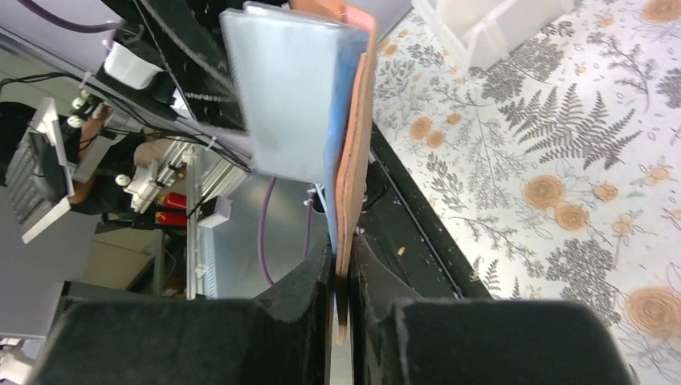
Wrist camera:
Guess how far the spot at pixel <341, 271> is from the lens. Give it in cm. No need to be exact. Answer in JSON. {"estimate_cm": 10}
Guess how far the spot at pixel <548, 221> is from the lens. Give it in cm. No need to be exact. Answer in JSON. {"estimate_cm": 37}
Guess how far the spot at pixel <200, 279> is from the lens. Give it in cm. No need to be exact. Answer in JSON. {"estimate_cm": 84}
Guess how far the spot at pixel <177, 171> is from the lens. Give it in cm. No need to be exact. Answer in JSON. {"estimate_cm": 129}
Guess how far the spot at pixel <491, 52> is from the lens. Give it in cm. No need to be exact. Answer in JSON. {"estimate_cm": 47}
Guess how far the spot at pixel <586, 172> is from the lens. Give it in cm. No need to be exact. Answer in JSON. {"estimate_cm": 36}
